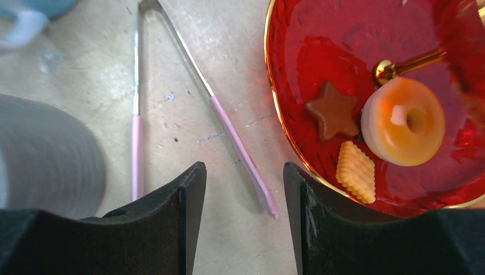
How far is the yellow doughnut from the fingertips along the camera's axes (x right, y down, z forward)? Express x, y, z in centimetres as the signed offset from the fingertips to it.
Answer: (11.7, -3.4, 3.2)
